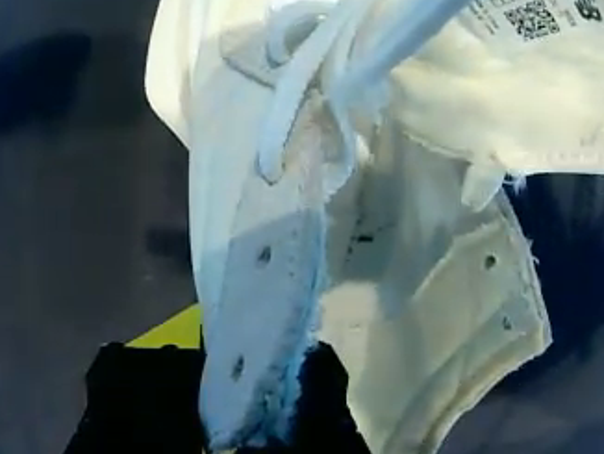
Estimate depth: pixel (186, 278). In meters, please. Looks like 0.229 m.
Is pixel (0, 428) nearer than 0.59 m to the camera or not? yep
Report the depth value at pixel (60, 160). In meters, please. The camera is 0.220 m from pixel (60, 160).
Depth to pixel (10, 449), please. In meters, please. Around 0.261 m.
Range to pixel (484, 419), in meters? The camera is 0.247 m from pixel (484, 419).
